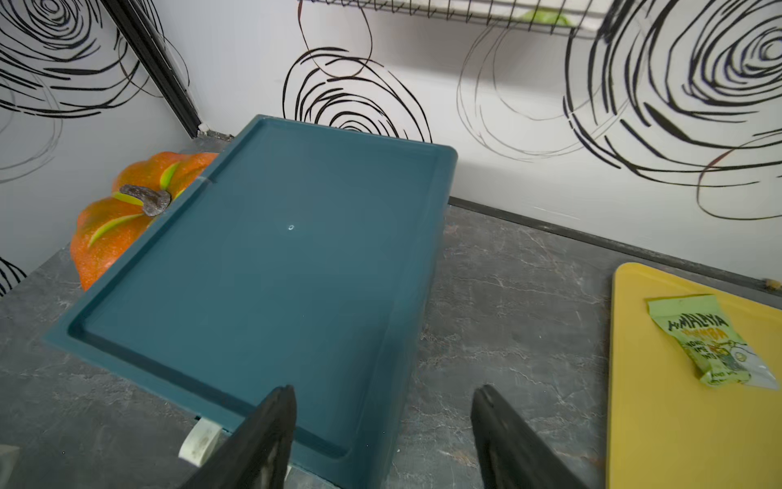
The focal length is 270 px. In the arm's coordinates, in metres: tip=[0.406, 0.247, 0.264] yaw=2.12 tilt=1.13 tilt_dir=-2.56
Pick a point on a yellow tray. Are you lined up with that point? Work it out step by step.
Yellow tray: pixel (693, 435)
Going straight down, the gripper lands at: (388, 413)
Gap right in the image ≈ 0.306 m
Gap up in the image ≈ 0.013 m (as if seen from straight overhead; perspective puts the point's pixel below the landing spot)
Image right, in the arm's axes = (cos(yaw), sin(yaw)) = (cos(2.12), sin(2.12)) = (-0.522, 0.853)
Image up, in the arm's axes = (-sin(yaw), cos(yaw)) = (-0.853, -0.522)
Move = gap right × image right + gap up × image up = 0.306 × (-0.522, 0.853) + 0.013 × (-0.853, -0.522) = (-0.171, 0.254) m
New position = tip + move = (0.406, 0.247) + (-0.171, 0.254) = (0.235, 0.501) m
Length of the move = √((-0.171)² + 0.254²) = 0.306 m
Lined up (within 0.02 m)? 0.306 ≥ 0.02, so no
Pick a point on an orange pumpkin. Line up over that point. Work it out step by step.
Orange pumpkin: pixel (115, 219)
Going straight down, the gripper lands at: (388, 413)
Gap right in the image ≈ -0.326 m
Gap up in the image ≈ 0.199 m
Image right, in the arm's axes = (cos(yaw), sin(yaw)) = (cos(2.12), sin(2.12)) = (-0.522, 0.853)
Image up, in the arm's axes = (-sin(yaw), cos(yaw)) = (-0.853, -0.522)
Move = gap right × image right + gap up × image up = -0.326 × (-0.522, 0.853) + 0.199 × (-0.853, -0.522) = (0.000, -0.382) m
New position = tip + move = (0.406, 0.247) + (0.000, -0.382) = (0.406, -0.135) m
Length of the move = √(0.000² + (-0.382)²) = 0.382 m
Lined up already (within 0.02 m)? 0.382 ≥ 0.02, so no
